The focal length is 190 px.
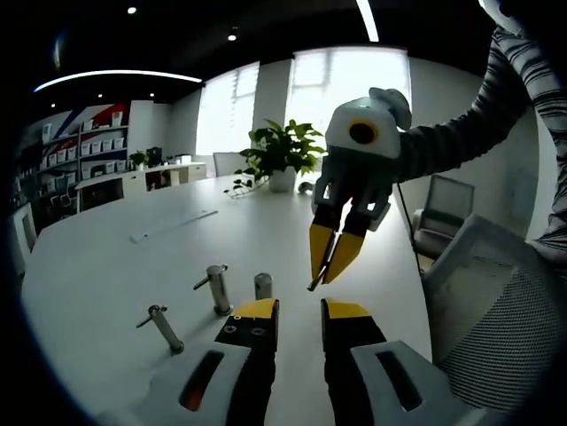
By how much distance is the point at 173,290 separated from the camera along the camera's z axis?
0.730 ft

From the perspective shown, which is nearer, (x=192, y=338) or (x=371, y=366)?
(x=371, y=366)

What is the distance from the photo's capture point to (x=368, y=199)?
0.559 ft

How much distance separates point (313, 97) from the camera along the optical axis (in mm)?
2412

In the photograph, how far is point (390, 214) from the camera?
0.700m

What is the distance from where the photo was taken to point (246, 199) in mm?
742

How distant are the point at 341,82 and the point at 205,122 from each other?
121.89 inches

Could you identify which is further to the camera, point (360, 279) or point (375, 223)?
point (360, 279)

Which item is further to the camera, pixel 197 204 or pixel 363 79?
pixel 363 79

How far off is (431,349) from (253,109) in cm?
342.5

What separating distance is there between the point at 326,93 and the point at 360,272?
2798 mm

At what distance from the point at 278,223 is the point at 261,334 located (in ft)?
1.473

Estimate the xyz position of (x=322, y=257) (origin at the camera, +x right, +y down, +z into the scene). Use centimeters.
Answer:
(2.3, 3.4, 15.4)

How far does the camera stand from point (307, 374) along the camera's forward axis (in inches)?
5.37

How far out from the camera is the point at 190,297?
0.719ft

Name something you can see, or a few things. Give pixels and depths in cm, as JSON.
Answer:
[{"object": "bare metal pin", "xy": [263, 286], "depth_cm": 18.2}, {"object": "cotter pin", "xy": [316, 282], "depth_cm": 15.2}]

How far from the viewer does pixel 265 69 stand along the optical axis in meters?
2.503

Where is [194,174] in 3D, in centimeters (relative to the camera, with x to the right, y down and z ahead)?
(-176.0, -74.9, 288.5)
